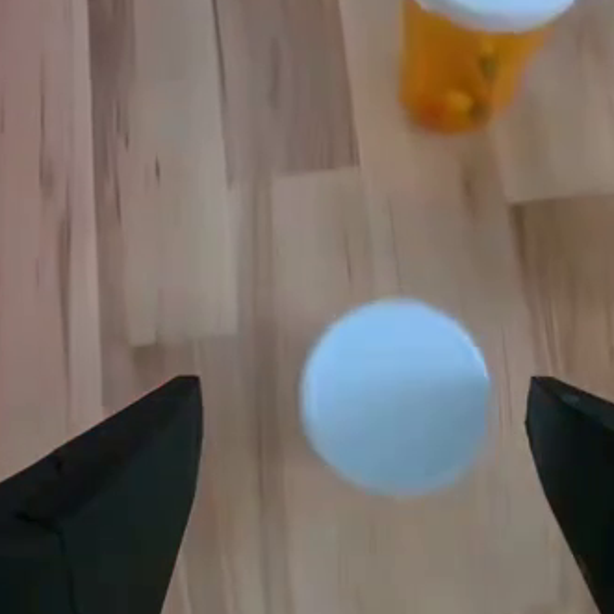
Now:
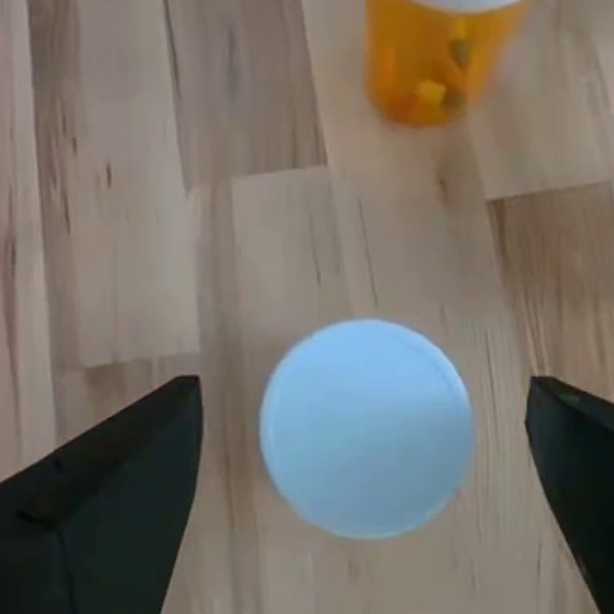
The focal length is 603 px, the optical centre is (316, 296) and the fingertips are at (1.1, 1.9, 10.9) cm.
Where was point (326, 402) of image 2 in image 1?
[365, 374]
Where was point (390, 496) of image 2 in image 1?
[419, 458]
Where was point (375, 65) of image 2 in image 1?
[408, 76]
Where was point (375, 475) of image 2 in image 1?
[407, 440]
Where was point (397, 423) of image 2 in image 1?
[427, 394]
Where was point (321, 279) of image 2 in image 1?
[352, 271]
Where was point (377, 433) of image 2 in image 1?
[409, 402]
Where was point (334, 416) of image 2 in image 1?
[372, 386]
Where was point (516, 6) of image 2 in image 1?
[541, 29]
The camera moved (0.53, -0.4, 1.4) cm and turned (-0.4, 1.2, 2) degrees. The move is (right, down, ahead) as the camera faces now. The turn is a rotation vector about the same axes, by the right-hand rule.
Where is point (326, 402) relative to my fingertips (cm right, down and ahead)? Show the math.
Match in image 1: (365, 374)
Lens distortion: small
With the camera's turn undone = (365, 374) rotated by (0.4, -1.2, -2) degrees = (355, 368)
Disparity in y = 368 - 402 = -34 px
Pixels from centre = 368 - 296 = 72 px
Depth = (focal length × move down - pixels from centre × move ahead) / disparity = (603 × (-0.4) - 72 × 1.4) / (-34) = (-241.2 - 100.8) / (-34) = -342 / (-34) = 10.1 cm
Right of the camera = (x - centre x) × depth / focal length = (326 - 316) × 10.1 / 603 = 0.2 cm
Down from the camera = (y - centre y) × depth / focal length = (402 - 296) × 10.1 / 603 = 1.8 cm
From the fingertips = (right, down, depth) - fingertips = (0.2, 1.8, 10.1) - (1.1, 1.9, 10.9) = (-0.9, -0.1, -0.8) cm
If I closed now, would that point be between the fingertips? yes
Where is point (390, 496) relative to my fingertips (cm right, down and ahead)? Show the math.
Match in image 1: (419, 458)
Lens distortion: small
With the camera's turn undone = (419, 458) rotated by (0.4, -1.2, -2) degrees = (411, 449)
Disparity in y = 449 - 496 = -47 px
Pixels from centre = 449 - 296 = 153 px
Depth = (focal length × move down - pixels from centre × move ahead) / disparity = (603 × (-0.4) - 153 × 1.4) / (-47) = (-241.2 - 214.2) / (-47) = -455.4 / (-47) = 9.7 cm
Right of the camera = (x - centre x) × depth / focal length = (390 - 316) × 9.7 / 603 = 1.2 cm
Down from the camera = (y - centre y) × depth / focal length = (496 - 296) × 9.7 / 603 = 3.2 cm
From the fingertips = (right, down, depth) - fingertips = (1.2, 3.2, 9.7) - (1.1, 1.9, 10.9) = (0.1, 1.3, -1.2) cm
If I closed now, would that point be between the fingertips? yes
